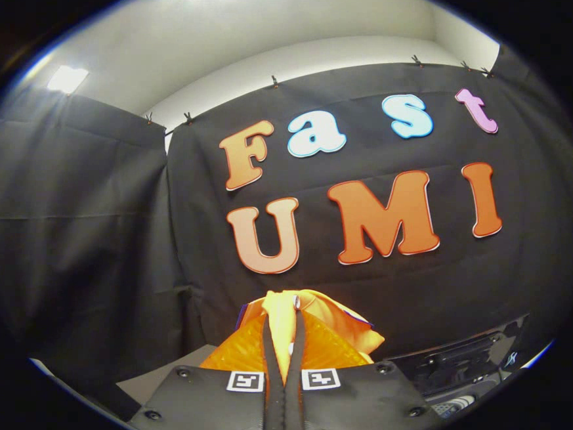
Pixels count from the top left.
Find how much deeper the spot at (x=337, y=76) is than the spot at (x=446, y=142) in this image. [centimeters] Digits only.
17.4
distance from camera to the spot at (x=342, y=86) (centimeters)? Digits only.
75.1
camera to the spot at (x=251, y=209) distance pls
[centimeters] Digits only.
82.1
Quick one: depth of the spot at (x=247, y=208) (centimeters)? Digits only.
82.8
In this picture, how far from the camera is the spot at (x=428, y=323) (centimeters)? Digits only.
56.6
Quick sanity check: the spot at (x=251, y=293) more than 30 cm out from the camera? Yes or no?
yes
